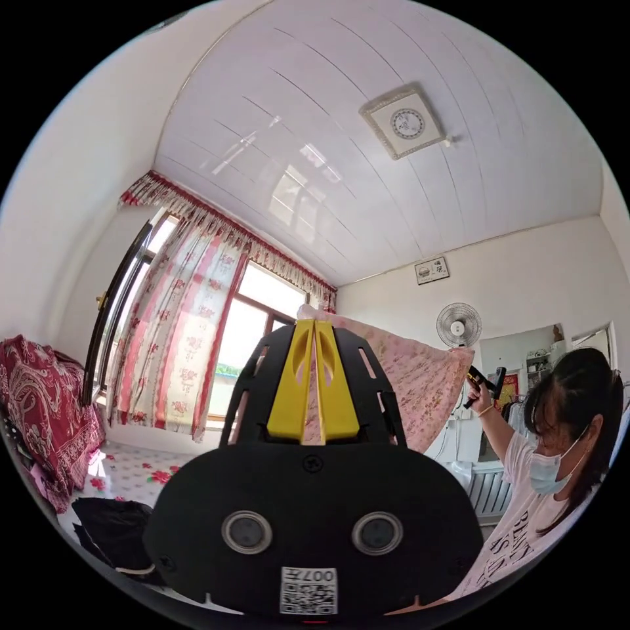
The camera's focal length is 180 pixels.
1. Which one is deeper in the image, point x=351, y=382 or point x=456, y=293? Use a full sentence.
Depth comparison of point x=456, y=293 and point x=351, y=382: the farther is point x=456, y=293.
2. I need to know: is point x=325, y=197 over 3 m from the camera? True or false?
False
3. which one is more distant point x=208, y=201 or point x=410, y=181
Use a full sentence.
Between point x=208, y=201 and point x=410, y=181, the one lying at greater depth is point x=208, y=201.
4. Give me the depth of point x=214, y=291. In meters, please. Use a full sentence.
The distance from the camera to point x=214, y=291 comes out to 1.69 m.
